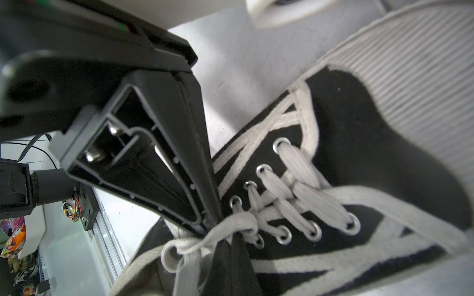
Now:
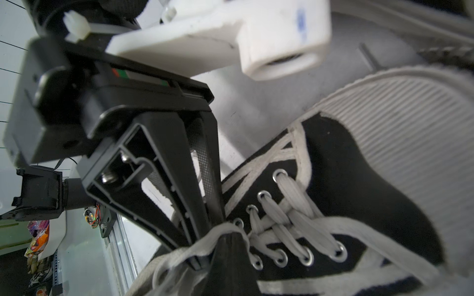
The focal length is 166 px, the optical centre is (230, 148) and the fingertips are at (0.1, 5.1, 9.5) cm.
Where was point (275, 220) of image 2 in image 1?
[276, 195]
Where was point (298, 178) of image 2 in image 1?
[303, 147]
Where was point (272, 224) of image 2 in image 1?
[273, 199]
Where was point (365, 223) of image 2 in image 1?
[381, 191]
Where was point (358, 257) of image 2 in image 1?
[373, 228]
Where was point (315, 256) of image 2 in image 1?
[323, 230]
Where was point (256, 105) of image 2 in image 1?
[247, 71]
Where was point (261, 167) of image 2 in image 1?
[259, 137]
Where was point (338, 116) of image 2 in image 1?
[351, 66]
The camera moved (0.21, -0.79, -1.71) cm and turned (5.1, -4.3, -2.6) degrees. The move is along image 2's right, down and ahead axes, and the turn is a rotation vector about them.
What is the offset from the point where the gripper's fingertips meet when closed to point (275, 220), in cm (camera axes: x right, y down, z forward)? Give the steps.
Match in image 1: (276, 195)
Lens distortion: small
Without the rotation = (276, 195) rotated by (-5.1, 4.3, 2.6) degrees = (289, 215)
Shift in x = 289 - 275 = 14 px
Pixels from centre = 289 - 230 = 59 px
Depth = (focal length · move right - pixels from centre · move ahead) / shift = (166 · 0.21 - 59 · (-1.71)) / 14 = (34.86 - (-100.89)) / 14 = 135.75 / 14 = 9.7 cm
Right of the camera ≈ 2.6 cm
Down from the camera ≈ 4.0 cm
Offset = (right, down, depth) - fingertips = (2.6, 4.0, 9.7) - (0.1, 5.1, 9.5) = (2.5, -1.1, 0.2) cm
Between the fingers? maybe
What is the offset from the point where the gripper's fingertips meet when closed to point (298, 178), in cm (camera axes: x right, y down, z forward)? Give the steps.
Match in image 1: (303, 147)
Lens distortion: small
Without the rotation = (303, 147) rotated by (-5.1, 4.3, 2.6) degrees = (318, 166)
Shift in x = 318 - 298 = 20 px
Pixels from centre = 318 - 230 = 88 px
Depth = (focal length · move right - pixels from centre · move ahead) / shift = (166 · 0.21 - 88 · (-1.71)) / 20 = (34.86 - (-150.48)) / 20 = 185.34 / 20 = 9.3 cm
Right of the camera = (x - centre x) · depth / focal length = (298 - 230) · 9.3 / 166 = 3.8 cm
Down from the camera = (y - centre y) · depth / focal length = (178 - 148) · 9.3 / 166 = 1.7 cm
Offset = (right, down, depth) - fingertips = (3.8, 1.7, 9.3) - (0.1, 5.1, 9.5) = (3.7, -3.4, -0.2) cm
Between the fingers? no
